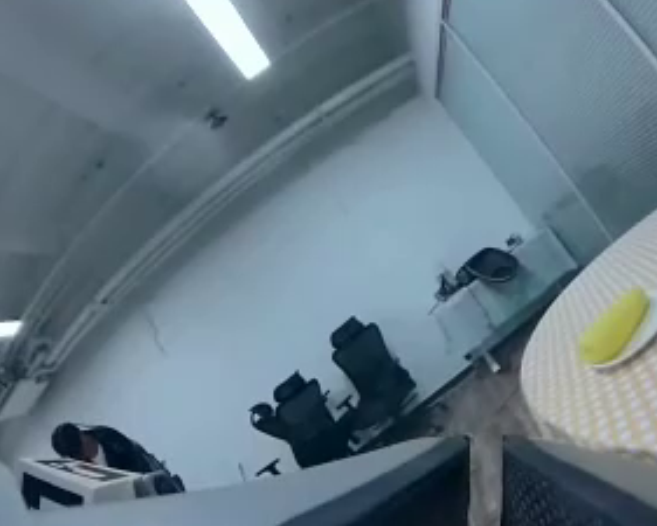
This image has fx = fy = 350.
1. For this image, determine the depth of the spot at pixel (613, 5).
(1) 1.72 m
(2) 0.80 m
2
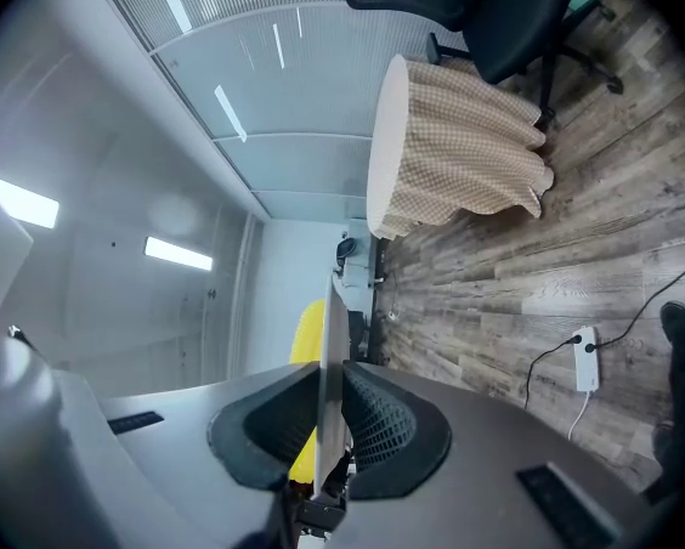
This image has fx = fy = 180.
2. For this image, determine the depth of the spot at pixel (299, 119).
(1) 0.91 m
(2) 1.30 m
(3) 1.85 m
2
